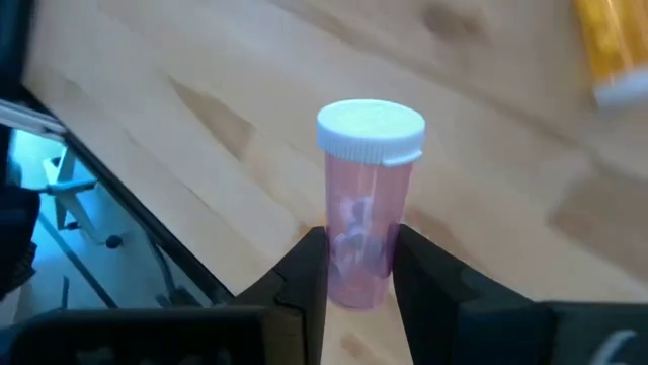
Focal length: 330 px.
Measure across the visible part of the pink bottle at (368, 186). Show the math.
True span ≈ 6.4 cm
Edge pixels: (363, 309), (372, 100)
Span in pixels = √((372 − 363)² + (309 − 100)²) = 209 px
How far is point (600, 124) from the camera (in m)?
0.16
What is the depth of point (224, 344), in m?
0.04
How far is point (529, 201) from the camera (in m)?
0.17
